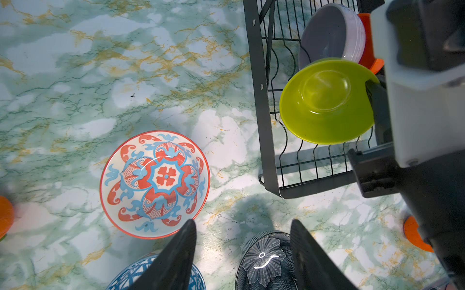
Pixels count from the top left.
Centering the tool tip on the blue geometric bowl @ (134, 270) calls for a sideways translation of 122 mm to the left.
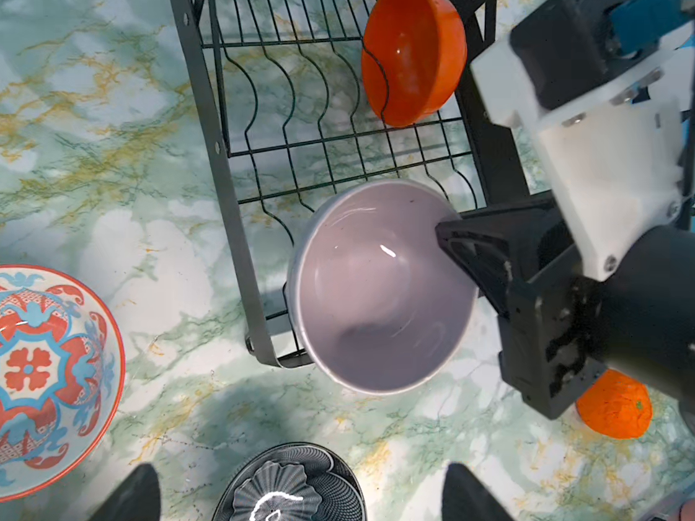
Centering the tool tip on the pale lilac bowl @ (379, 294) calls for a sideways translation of 57 mm to the right.
